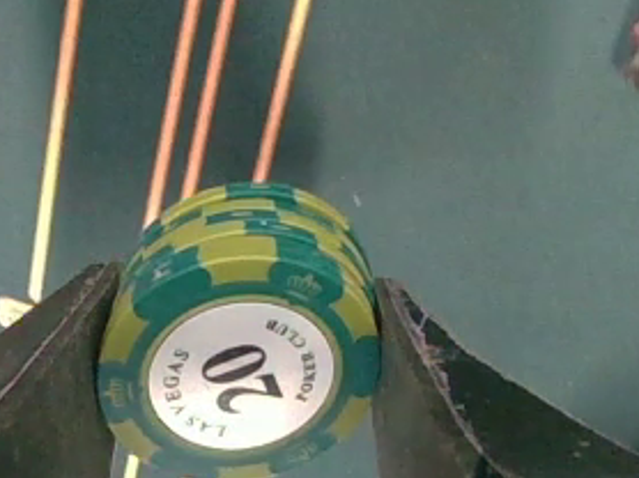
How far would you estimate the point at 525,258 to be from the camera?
7.57 inches

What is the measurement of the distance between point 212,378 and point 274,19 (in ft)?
0.225

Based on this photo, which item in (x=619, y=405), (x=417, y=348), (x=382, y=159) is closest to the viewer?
(x=417, y=348)

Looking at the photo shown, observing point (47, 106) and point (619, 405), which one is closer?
point (47, 106)

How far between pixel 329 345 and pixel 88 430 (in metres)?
0.035

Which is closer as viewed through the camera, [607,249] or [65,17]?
[65,17]

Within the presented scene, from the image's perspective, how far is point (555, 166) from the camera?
0.598 ft

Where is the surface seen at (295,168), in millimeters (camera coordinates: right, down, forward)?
(-5, -14, 177)

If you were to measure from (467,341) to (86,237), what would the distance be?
8.5cm

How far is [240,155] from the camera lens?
174 millimetres

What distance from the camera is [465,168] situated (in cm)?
18.0

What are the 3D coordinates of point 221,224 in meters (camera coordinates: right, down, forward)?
(-0.014, -0.002, 0.125)

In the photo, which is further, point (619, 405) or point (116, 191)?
point (619, 405)

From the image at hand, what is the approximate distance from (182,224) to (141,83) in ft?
0.154

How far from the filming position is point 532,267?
19.4cm

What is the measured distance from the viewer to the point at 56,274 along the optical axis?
0.182 m

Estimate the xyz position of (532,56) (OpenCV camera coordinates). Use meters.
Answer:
(0.040, -0.034, 0.170)

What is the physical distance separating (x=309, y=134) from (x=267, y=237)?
5.4cm

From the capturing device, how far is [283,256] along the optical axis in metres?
0.122

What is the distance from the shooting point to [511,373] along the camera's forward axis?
0.207 meters

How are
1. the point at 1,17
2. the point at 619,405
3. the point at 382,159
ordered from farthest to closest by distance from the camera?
the point at 619,405, the point at 382,159, the point at 1,17

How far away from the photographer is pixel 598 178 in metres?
0.185

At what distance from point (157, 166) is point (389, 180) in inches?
1.80
